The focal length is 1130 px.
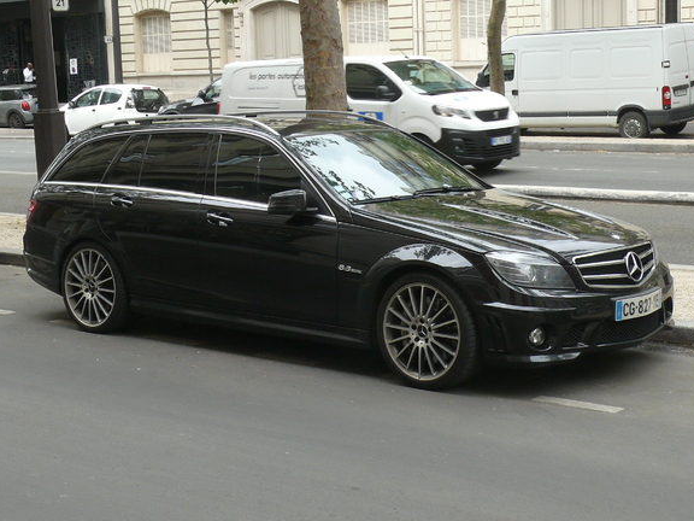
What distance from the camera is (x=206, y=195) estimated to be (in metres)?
7.38

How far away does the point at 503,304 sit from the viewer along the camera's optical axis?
6.05 metres

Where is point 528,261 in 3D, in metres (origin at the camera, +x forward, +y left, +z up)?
(6.06, -0.97, 0.00)

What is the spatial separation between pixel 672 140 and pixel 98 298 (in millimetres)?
16465

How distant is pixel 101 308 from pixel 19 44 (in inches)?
1781

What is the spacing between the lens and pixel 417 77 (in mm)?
18428

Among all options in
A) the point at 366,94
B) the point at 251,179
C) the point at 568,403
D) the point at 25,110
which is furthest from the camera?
the point at 25,110

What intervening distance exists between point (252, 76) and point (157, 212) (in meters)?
12.9

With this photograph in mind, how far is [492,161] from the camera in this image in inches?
701

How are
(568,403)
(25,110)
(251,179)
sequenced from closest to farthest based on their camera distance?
1. (568,403)
2. (251,179)
3. (25,110)

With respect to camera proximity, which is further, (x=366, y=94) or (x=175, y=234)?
(x=366, y=94)

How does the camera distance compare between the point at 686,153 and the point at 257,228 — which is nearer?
the point at 257,228

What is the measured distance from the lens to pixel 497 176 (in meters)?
17.7

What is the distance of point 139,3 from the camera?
45.0 metres

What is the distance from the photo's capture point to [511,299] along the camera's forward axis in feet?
19.8

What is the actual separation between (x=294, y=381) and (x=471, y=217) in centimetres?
141

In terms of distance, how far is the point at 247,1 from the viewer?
139 ft

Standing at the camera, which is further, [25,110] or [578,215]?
[25,110]

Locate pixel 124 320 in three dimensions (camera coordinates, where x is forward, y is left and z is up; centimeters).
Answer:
(795, 156, -42)

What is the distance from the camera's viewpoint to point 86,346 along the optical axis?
25.3ft

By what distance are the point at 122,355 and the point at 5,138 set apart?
1053 inches

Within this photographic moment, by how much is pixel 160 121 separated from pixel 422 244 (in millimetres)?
2670

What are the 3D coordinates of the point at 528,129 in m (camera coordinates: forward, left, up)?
(26.88, -4.30, 3.10)
